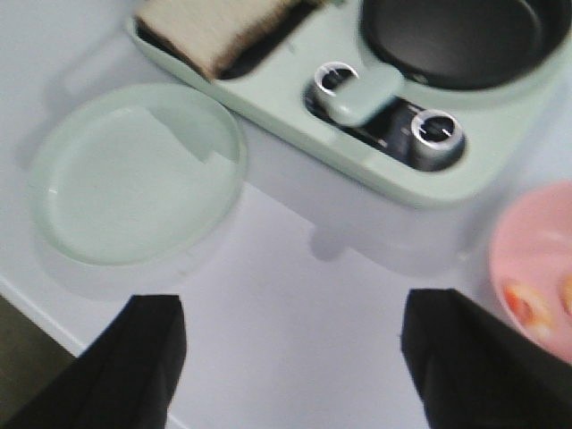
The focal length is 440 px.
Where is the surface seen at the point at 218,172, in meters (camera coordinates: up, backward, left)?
(0.027, -0.387, 0.057)

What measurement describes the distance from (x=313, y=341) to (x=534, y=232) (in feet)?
0.594

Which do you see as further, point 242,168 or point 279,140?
point 279,140

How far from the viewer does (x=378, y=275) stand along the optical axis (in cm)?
34.3

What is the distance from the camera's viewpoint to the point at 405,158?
1.042 feet

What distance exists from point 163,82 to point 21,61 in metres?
0.166

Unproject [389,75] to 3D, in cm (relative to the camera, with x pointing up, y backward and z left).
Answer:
(9.1, -31.1, -7.4)

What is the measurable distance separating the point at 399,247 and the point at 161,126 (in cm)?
24.3

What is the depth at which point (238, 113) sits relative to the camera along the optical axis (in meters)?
0.383

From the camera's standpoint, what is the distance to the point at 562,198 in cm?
30.8

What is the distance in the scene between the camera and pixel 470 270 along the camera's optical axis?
1.109 ft

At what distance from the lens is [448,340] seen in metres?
0.086

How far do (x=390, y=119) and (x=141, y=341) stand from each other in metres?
0.276

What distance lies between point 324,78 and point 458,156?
0.368 feet

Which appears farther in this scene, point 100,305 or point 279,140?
point 279,140

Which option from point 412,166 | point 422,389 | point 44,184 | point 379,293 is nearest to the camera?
point 422,389

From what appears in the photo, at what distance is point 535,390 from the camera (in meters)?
0.067

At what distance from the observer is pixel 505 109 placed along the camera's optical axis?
33.1 cm

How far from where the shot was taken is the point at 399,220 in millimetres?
361

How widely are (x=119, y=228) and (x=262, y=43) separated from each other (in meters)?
0.200

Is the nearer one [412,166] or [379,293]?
[412,166]

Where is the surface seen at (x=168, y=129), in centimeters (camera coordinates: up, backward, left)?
(7.1, -41.6, 10.9)

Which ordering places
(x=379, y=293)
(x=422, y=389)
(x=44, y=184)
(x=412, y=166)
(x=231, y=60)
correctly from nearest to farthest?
(x=422, y=389), (x=412, y=166), (x=379, y=293), (x=231, y=60), (x=44, y=184)
